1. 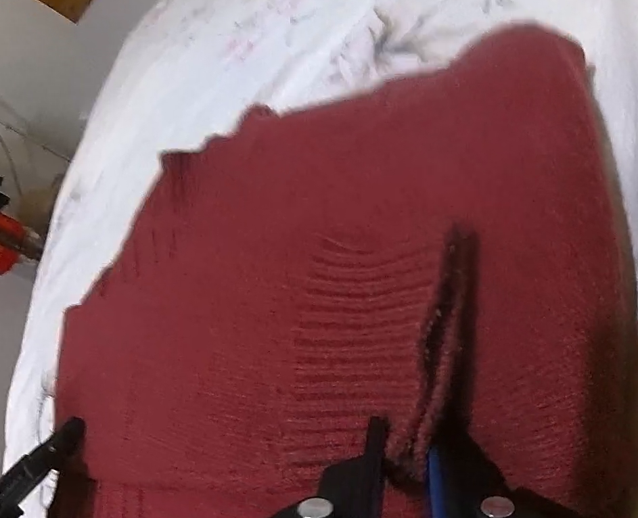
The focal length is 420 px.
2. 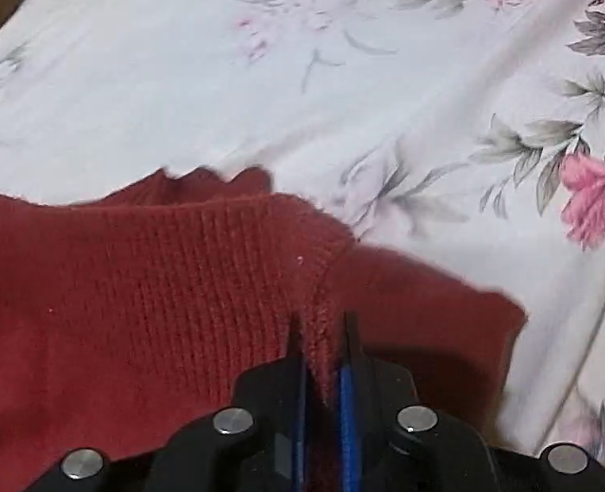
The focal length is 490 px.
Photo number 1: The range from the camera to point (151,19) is 1028 millimeters.
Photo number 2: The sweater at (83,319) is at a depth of 180 millimeters.
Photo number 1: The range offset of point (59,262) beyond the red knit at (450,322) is 516 millimeters.
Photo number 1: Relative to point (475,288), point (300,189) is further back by 95 millimeters.
